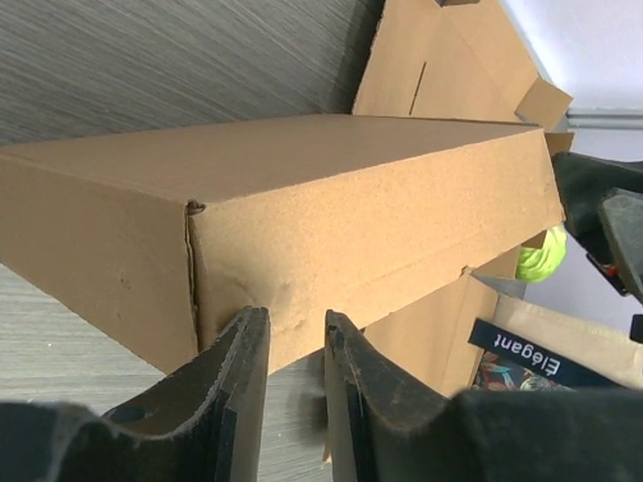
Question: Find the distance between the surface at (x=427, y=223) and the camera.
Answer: ~21.5 cm

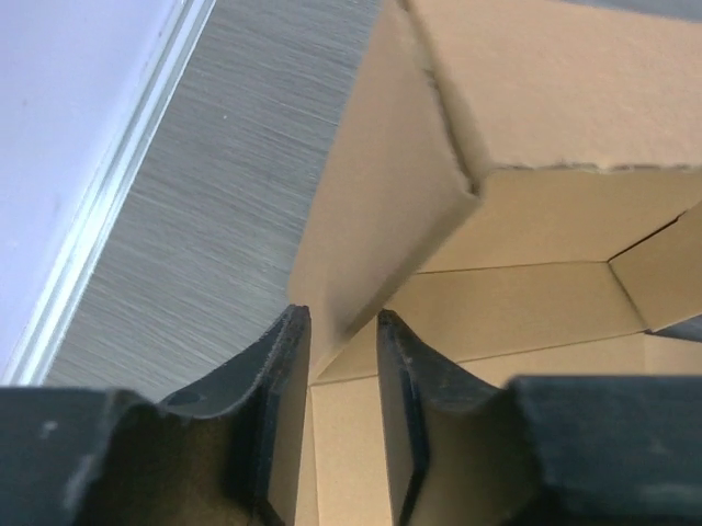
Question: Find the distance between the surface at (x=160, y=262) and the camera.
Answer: ~37.1 cm

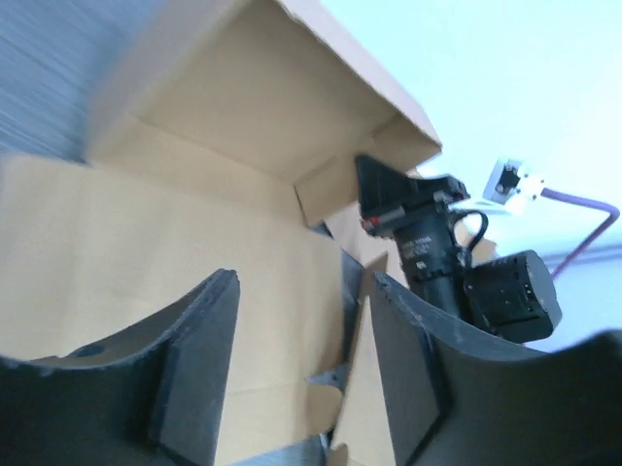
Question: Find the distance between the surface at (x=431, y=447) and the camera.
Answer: ~7.9 cm

